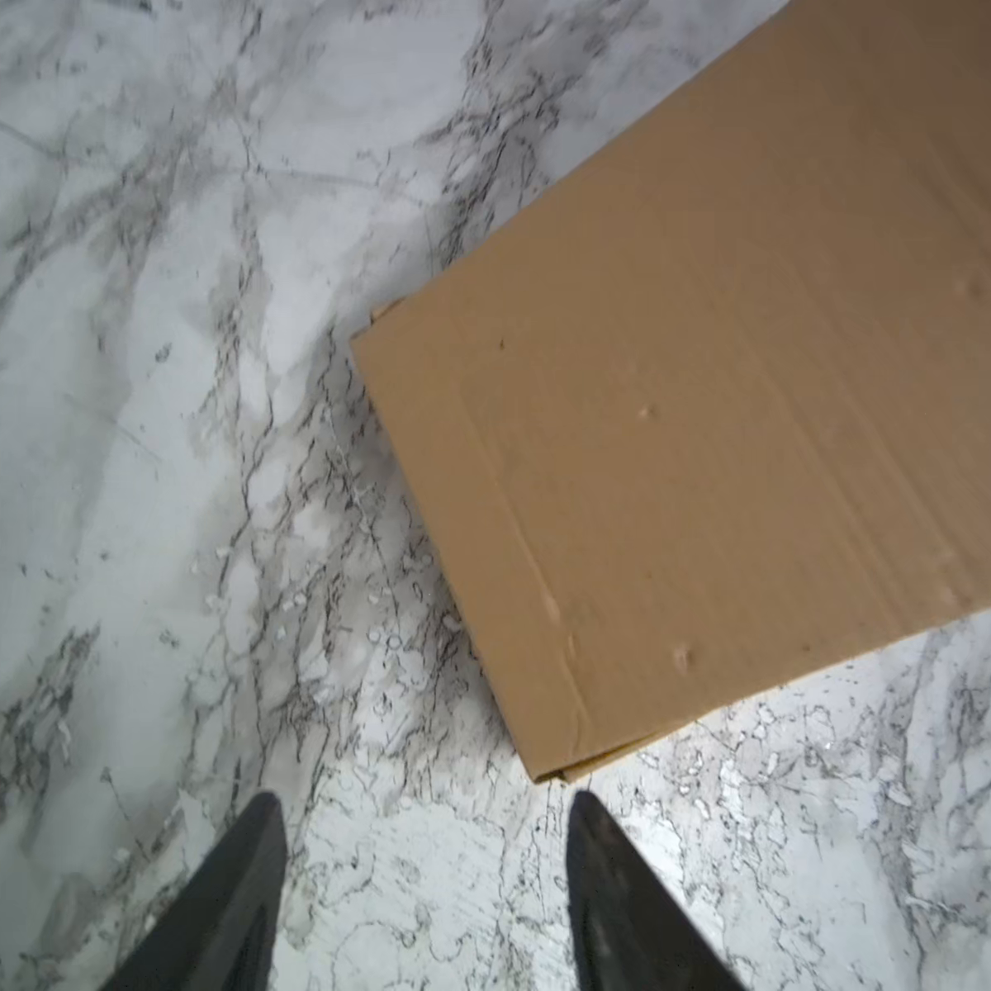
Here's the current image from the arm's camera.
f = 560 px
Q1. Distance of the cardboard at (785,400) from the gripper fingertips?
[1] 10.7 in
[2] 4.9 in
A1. 2

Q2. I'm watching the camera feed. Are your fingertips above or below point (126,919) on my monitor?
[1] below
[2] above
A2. 2

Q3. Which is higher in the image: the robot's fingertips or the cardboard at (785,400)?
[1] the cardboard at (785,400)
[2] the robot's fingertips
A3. 1

